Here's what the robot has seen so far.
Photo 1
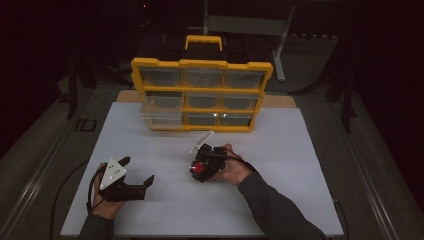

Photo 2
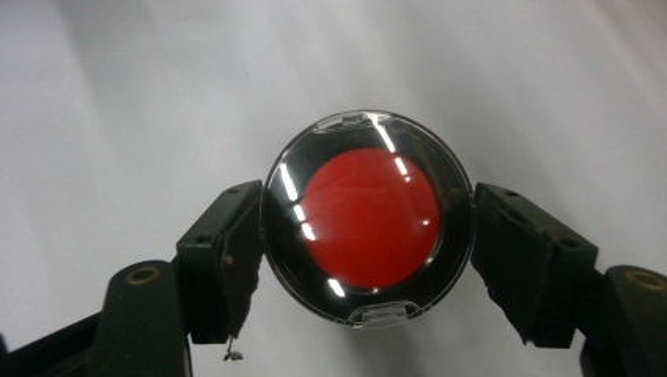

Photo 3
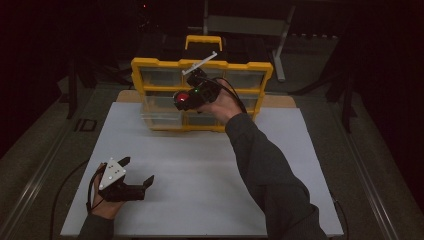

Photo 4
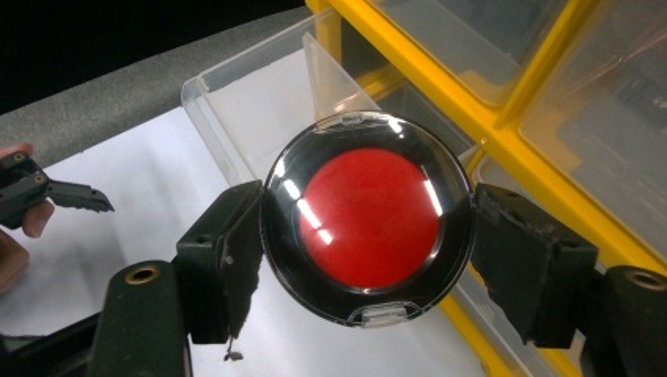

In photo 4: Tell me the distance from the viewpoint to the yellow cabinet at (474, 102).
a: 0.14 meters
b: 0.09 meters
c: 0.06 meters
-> a
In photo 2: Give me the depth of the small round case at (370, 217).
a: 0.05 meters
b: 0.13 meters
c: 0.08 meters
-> c
